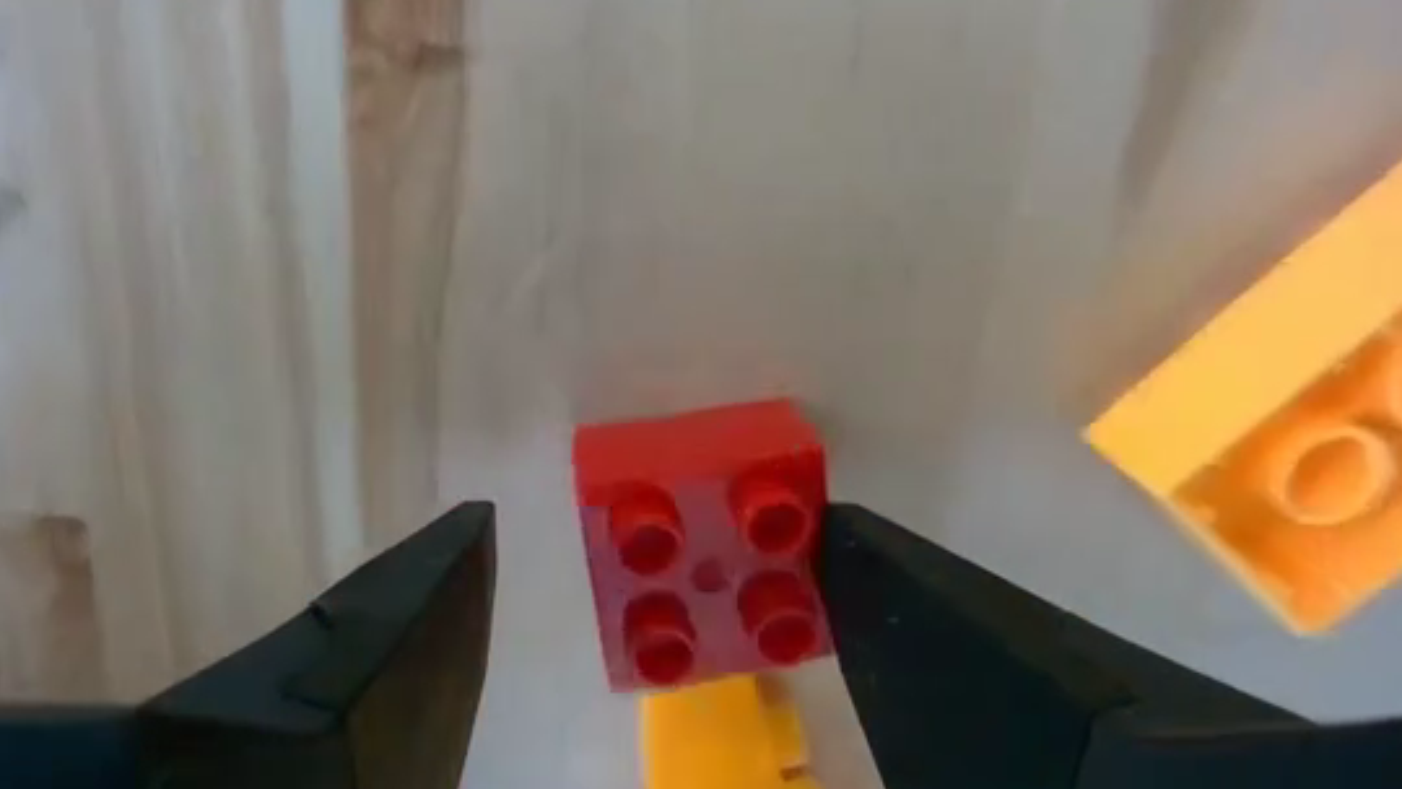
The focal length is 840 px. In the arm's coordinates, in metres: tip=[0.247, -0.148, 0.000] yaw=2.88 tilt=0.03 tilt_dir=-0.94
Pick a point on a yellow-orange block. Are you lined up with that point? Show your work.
Yellow-orange block: at (1263, 432)
Spot straight below the gripper: (675, 545)
Gap right in the image: about 0.070 m
Gap up in the image: about 0.016 m
Image right, in the arm's axes = (cos(yaw), sin(yaw)) = (cos(2.88), sin(2.88)) = (-0.966, 0.259)
Image up, in the arm's axes = (-sin(yaw), cos(yaw)) = (-0.259, -0.966)
Move = gap right * image right + gap up * image up = 0.070 * (-0.966, 0.259) + 0.016 * (-0.259, -0.966) = (-0.072, 0.003) m
Goal = tip + move = (0.247, -0.148) + (-0.072, 0.003) = (0.175, -0.145) m
Distance to move = sqrt((-0.072)^2 + 0.003^2) = 0.072 m
Lined up (within 0.02 m)? 0.072 >= 0.02, so no
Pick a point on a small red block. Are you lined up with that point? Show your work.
Small red block: at (699, 484)
Spot straight below the gripper: (675, 545)
Gap right in the image: about 0.003 m
Gap up in the image: about 0.009 m
Image right, in the arm's axes = (cos(yaw), sin(yaw)) = (cos(2.88), sin(2.88)) = (-0.966, 0.259)
Image up, in the arm's axes = (-sin(yaw), cos(yaw)) = (-0.259, -0.966)
Move = gap right * image right + gap up * image up = 0.003 * (-0.966, 0.259) + 0.009 * (-0.259, -0.966) = (-0.005, -0.008) m
Goal = tip + move = (0.247, -0.148) + (-0.005, -0.008) = (0.242, -0.156) m
Distance to move = sqrt((-0.005)^2 + (-0.008)^2) = 0.009 m
Lined up (within 0.02 m)? 0.009 < 0.02, so yes
